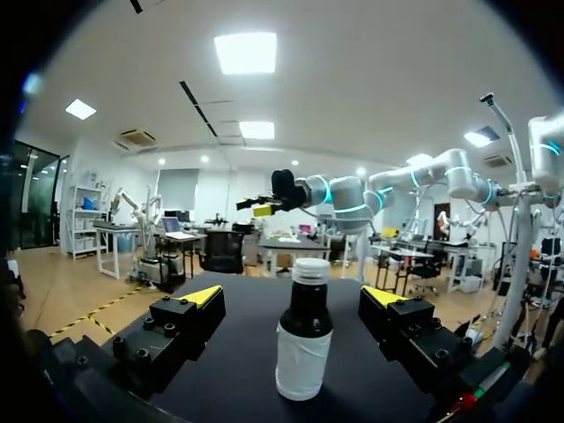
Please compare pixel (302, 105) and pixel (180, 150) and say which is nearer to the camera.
pixel (302, 105)
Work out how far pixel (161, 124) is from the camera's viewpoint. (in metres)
about 1.87 m
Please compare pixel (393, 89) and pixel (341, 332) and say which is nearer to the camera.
pixel (341, 332)
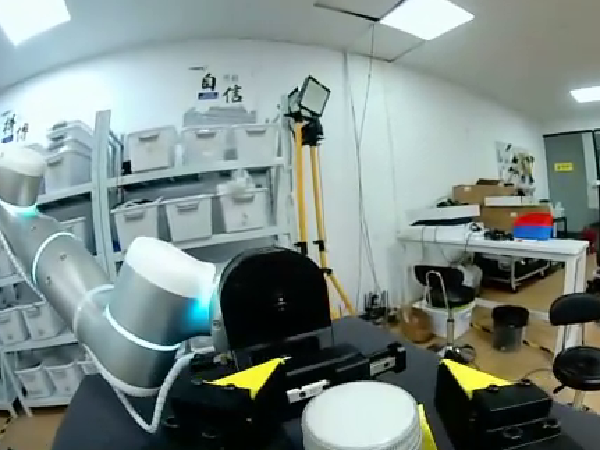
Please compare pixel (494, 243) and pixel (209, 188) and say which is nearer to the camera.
pixel (494, 243)
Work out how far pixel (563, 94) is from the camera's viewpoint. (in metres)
about 2.36 m
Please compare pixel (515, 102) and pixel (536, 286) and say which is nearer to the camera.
pixel (536, 286)
